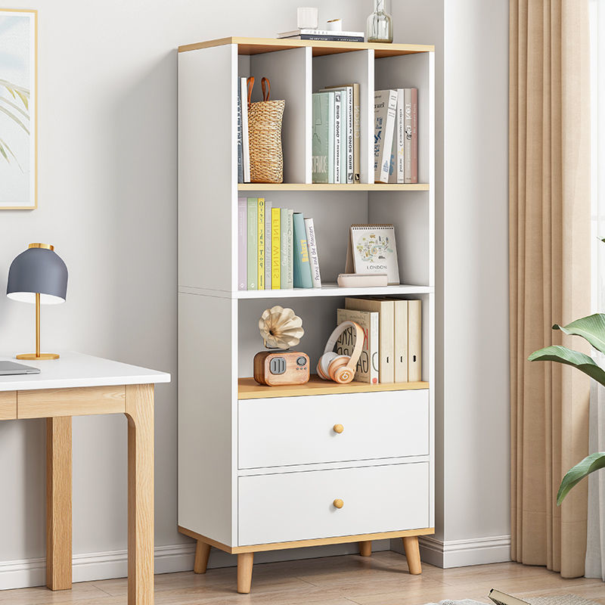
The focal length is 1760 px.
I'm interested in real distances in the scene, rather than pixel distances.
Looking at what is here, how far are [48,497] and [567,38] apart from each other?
2240 millimetres

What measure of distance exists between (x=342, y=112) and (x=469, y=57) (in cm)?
66

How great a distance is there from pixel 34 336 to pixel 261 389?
0.75 m

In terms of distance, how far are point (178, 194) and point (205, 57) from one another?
0.55 metres

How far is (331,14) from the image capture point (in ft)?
20.6

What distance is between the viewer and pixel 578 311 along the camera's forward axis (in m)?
5.82

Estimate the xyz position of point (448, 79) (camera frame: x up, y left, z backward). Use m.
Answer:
(0.76, -0.50, -6.01)

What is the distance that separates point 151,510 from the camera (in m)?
4.81

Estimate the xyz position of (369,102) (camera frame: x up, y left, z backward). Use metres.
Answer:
(0.64, -0.21, -5.64)

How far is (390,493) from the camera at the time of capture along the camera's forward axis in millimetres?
5792

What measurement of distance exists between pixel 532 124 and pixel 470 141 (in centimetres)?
22

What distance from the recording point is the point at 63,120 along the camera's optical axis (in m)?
5.67

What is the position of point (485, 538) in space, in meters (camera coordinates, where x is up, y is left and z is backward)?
(-0.83, -0.65, -6.22)

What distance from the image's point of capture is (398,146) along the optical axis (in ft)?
19.2

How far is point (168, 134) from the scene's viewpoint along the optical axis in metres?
5.90

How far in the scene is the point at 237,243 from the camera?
5403 mm

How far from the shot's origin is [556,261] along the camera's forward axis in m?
5.90

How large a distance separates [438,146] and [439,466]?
1109 millimetres
